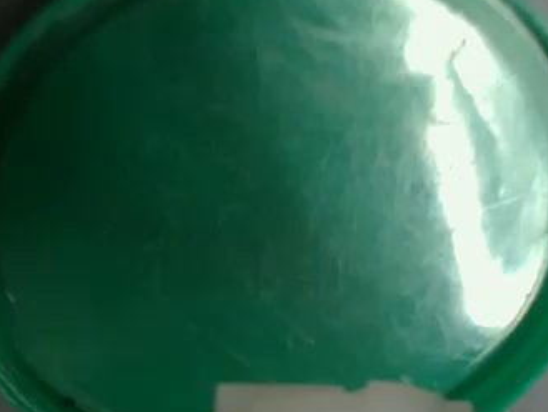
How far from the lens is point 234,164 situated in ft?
0.436

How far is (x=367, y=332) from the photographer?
0.147 m

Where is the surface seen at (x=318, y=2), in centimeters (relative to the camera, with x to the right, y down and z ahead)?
(0.6, -2.5, 12.4)

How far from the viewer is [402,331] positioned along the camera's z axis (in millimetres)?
147

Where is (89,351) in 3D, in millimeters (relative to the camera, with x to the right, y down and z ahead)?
(-26, 20, 144)

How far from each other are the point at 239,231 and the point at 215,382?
0.98 inches

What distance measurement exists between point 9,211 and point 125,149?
17mm

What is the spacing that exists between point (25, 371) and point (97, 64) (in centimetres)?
4.6

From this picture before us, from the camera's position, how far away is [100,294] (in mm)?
140

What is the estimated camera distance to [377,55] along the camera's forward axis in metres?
0.128

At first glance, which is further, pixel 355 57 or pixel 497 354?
pixel 497 354

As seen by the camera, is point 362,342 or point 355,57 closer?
point 355,57

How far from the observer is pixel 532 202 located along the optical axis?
0.139 m

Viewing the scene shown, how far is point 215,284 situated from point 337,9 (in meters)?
0.042

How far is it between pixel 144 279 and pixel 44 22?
1.48 inches

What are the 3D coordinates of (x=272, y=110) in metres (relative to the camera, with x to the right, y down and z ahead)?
(0.000, -0.012, 0.130)

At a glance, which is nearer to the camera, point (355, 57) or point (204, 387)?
point (355, 57)

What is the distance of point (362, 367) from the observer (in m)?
0.150

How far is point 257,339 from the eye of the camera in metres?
0.146

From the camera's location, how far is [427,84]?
0.130 m
